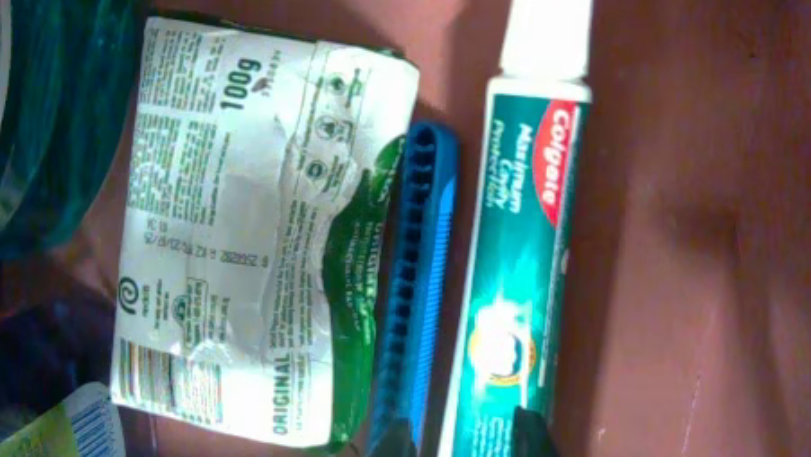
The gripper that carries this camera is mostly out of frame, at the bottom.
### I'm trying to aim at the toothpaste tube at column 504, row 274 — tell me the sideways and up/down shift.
right: 1.3 centimeters, up: 1.4 centimeters

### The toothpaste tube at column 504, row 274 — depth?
approximately 12.1 centimeters

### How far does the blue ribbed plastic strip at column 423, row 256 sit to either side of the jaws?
left: 0.4 centimeters

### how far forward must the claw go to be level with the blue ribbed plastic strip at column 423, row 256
approximately 5.3 centimeters

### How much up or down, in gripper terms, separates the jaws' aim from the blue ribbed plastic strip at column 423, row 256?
up: 0.9 centimeters

